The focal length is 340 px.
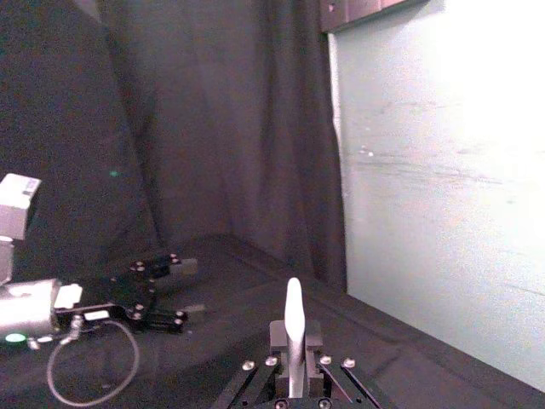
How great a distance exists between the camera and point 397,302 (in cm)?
84.5

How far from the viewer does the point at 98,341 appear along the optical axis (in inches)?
19.07

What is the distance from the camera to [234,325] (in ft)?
1.64

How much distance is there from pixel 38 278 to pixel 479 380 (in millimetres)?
835

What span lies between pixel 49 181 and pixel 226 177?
38.9cm

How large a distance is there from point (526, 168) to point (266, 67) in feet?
1.89

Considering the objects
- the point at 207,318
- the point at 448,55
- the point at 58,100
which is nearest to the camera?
the point at 207,318

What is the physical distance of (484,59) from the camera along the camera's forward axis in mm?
569

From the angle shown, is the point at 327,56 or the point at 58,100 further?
the point at 327,56

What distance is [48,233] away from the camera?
724 millimetres

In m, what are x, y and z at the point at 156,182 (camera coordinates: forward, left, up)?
(0.802, 0.277, 0.053)

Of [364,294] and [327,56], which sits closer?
[327,56]

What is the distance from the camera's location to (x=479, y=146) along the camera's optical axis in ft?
1.99

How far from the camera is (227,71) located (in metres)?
0.79

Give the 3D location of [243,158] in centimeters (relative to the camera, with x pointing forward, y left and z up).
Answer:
(85.9, 7.4, 12.0)

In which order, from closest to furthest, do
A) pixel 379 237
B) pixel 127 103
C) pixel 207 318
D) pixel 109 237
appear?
pixel 207 318 < pixel 127 103 < pixel 109 237 < pixel 379 237

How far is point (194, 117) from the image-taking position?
0.80 meters

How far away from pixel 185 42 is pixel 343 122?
423 mm

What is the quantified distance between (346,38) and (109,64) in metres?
0.53

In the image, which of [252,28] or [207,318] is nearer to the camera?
[207,318]

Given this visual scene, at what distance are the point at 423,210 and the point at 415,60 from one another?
1.013 feet

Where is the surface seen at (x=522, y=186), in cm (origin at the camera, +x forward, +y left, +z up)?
(56.7, -42.7, 3.2)

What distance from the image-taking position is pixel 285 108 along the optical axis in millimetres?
840
